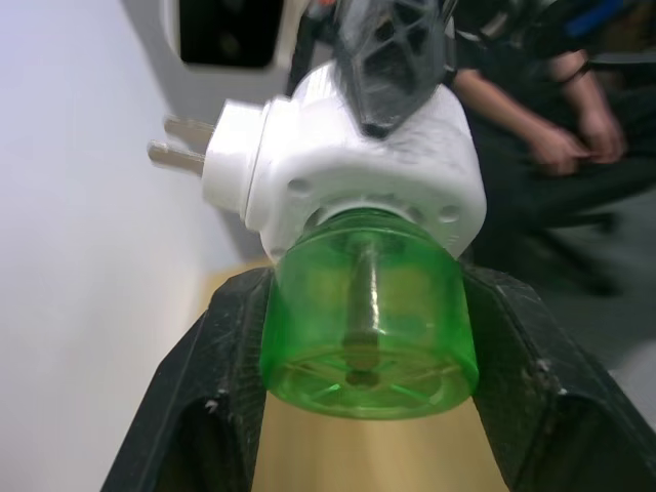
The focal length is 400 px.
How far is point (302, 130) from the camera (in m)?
0.088
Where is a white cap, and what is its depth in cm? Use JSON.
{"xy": [231, 154], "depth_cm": 9.0}
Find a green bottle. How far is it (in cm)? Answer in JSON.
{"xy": [367, 337], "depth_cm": 6.5}
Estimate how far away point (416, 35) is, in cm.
9.0
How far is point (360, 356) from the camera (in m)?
0.068
